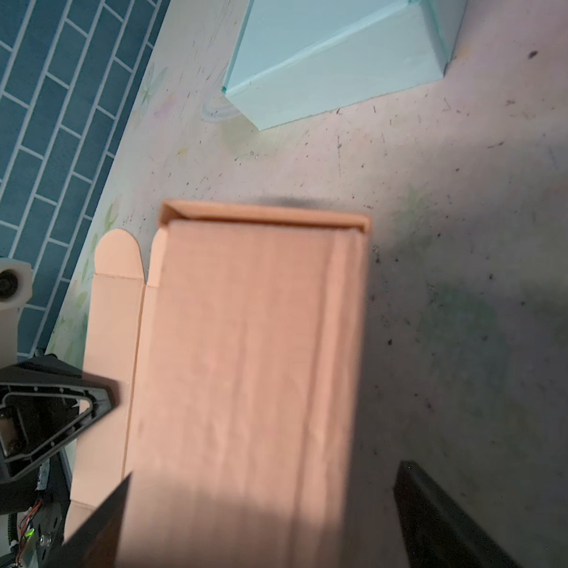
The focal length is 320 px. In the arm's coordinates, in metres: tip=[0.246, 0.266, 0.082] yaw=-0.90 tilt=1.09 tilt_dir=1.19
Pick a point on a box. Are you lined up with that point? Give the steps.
Box: pixel (323, 54)
Where the gripper would land if it went straight down: (377, 469)
Error right in the picture ≈ 0.019 m (measured in the arm's xy plane; from this camera angle, the point appears left of the landing spot)
Error up in the picture ≈ 0.197 m
Picture right, in the arm's axes = (cos(yaw), sin(yaw)) = (cos(-0.90), sin(-0.90)) = (0.622, -0.783)
Picture up, in the arm's axes = (-sin(yaw), cos(yaw)) = (0.783, 0.622)
Move = error right × picture right + error up × picture up = 0.019 × (0.622, -0.783) + 0.197 × (0.783, 0.622) = (0.166, 0.108) m
New position = tip + move = (0.246, 0.266) + (0.166, 0.108) = (0.412, 0.374) m
Distance to move = √(0.166² + 0.108²) = 0.198 m
Lined up (within 0.02 m)? 0.198 ≥ 0.02, so no
